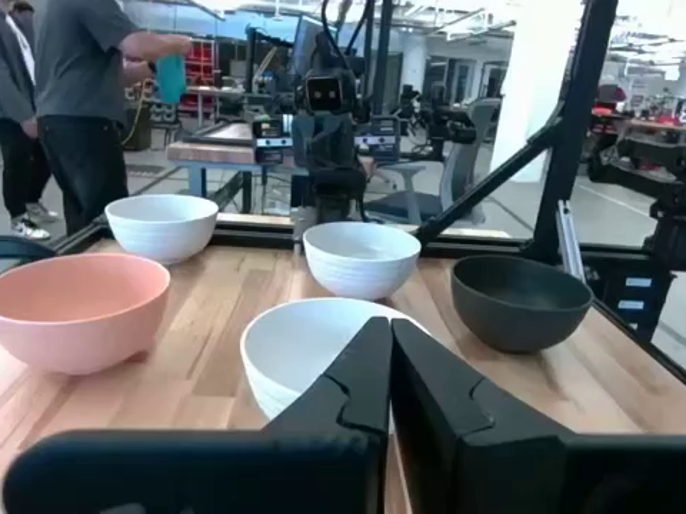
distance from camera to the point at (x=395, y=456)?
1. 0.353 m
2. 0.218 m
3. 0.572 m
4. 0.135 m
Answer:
1
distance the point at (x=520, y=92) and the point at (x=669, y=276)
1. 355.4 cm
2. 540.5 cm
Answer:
1
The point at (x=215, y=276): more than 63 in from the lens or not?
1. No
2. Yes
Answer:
1
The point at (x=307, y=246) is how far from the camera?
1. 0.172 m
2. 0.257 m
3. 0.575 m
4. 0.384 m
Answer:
3
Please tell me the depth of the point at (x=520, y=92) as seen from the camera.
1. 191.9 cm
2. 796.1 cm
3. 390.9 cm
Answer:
3
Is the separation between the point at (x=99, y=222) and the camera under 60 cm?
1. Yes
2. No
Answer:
2
